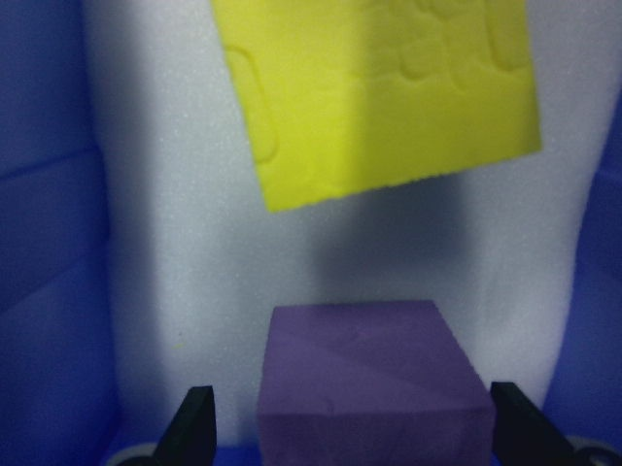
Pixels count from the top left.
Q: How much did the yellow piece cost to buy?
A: I can't tell what the yellow piece cost from a photo.
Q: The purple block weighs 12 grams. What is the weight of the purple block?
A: The purple block weighs 12 grams.
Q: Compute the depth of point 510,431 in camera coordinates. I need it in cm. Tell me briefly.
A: Roughly 12.5 cm.
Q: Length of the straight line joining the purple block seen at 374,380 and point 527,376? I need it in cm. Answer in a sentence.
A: They're about 8.4 cm apart.
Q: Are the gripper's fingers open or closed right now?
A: The gripper looks open, with its two dark fingers spread apart.
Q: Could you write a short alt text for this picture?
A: A purple block sits between dark gripper fingers, with a yellow piece nearby on a pale surface flanked by blue walls.
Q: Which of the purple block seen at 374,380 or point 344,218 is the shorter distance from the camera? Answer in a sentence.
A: The purple block seen at 374,380 is closer to the camera.
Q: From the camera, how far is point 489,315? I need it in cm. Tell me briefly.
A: Depth: 16.4 cm.
